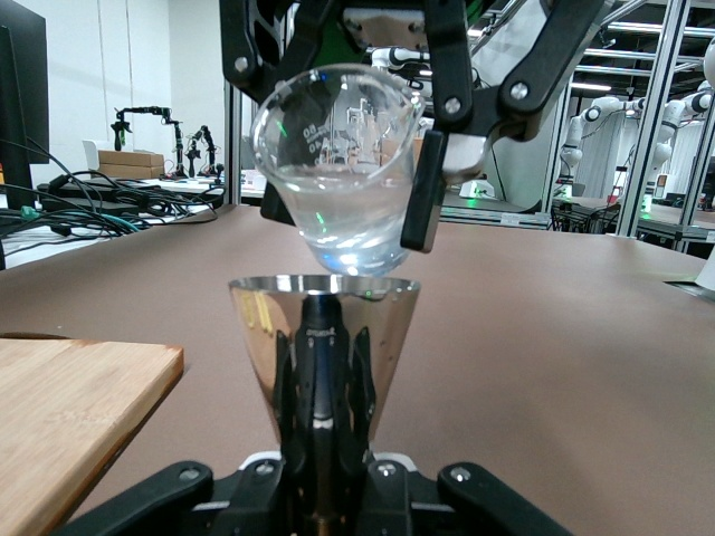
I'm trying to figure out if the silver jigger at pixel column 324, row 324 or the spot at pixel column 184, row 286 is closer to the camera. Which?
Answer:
silver jigger at pixel column 324, row 324
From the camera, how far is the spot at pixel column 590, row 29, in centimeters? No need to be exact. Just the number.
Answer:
15
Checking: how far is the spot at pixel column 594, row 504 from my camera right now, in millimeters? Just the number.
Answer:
212
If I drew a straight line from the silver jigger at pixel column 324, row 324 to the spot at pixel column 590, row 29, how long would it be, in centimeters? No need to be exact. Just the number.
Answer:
14
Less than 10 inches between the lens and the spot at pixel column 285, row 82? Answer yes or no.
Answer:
yes
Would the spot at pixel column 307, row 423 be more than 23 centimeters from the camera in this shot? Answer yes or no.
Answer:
no
